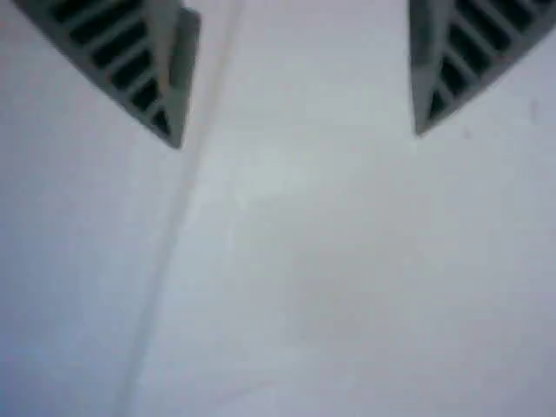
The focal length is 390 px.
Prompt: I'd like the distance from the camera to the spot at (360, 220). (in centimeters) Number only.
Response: 16

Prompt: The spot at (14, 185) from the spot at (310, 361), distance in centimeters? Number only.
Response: 14

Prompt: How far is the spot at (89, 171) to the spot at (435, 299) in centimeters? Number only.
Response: 15

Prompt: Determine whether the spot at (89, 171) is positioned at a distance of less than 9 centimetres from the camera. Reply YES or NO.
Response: NO.

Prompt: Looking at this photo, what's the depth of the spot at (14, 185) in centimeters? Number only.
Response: 16

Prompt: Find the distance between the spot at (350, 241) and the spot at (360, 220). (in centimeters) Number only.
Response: 1

